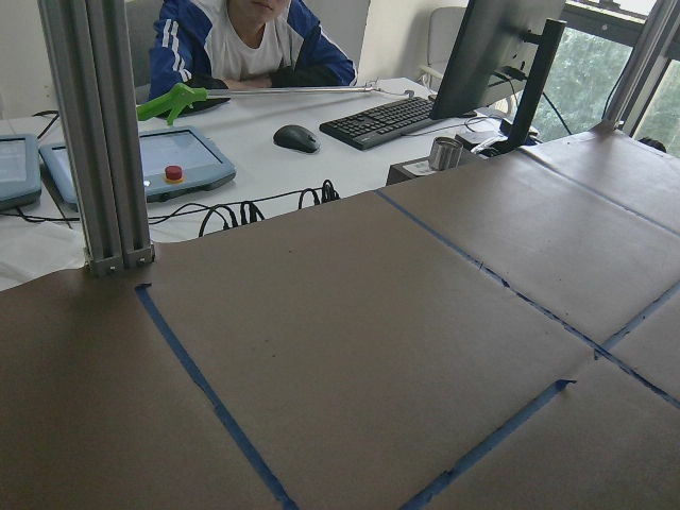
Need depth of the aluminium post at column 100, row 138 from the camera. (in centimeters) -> Around 45.1 cm.
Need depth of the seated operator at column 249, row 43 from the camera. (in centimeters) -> Around 134.9 cm.
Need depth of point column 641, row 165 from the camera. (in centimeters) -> Around 107.8 cm.
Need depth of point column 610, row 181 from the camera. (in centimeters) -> Around 97.9 cm.
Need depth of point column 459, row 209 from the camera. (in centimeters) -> Around 78.9 cm.
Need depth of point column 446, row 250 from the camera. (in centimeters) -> Around 69.0 cm.
